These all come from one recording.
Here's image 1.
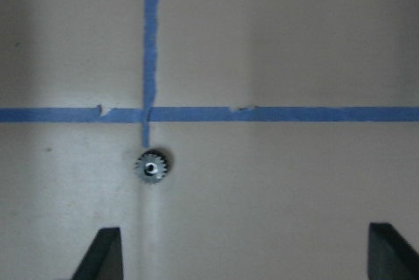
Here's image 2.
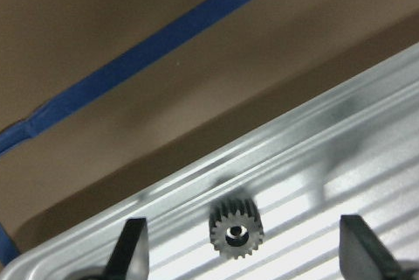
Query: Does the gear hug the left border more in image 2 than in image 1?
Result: no
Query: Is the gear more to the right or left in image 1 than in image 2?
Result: left
